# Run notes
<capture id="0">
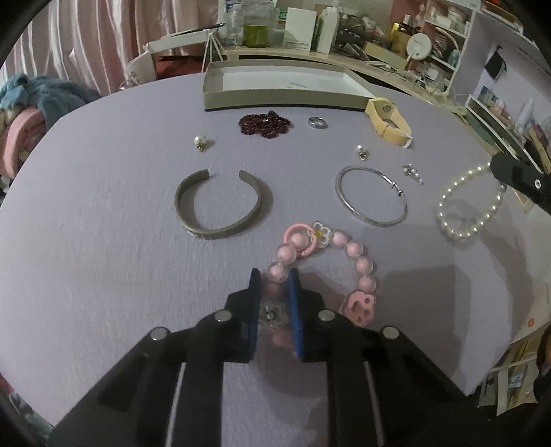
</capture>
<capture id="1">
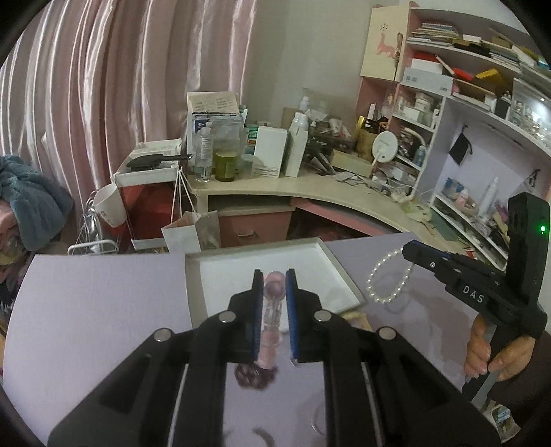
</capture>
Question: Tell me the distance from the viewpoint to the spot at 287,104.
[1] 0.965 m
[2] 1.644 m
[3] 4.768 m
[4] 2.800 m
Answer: 1

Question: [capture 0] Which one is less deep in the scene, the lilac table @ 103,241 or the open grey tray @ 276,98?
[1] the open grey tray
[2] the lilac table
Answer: 2

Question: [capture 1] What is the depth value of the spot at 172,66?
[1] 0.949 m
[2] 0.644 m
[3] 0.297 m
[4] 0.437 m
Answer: 2

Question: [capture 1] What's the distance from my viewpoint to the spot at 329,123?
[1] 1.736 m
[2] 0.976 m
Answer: 2

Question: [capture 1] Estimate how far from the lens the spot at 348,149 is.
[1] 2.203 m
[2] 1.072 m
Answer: 2

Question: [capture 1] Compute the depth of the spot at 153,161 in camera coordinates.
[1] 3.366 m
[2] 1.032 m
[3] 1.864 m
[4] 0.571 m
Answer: 4

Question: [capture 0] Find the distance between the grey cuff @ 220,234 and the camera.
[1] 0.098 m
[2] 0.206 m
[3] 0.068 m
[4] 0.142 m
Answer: 4

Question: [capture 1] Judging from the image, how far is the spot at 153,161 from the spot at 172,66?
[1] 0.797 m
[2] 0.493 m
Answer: 2

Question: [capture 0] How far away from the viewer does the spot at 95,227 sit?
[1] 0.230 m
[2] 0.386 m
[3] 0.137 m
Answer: 3

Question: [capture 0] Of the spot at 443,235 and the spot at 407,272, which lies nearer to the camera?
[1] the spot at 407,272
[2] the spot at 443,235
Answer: 1

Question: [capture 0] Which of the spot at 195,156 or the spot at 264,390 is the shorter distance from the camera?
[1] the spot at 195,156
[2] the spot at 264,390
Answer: 2

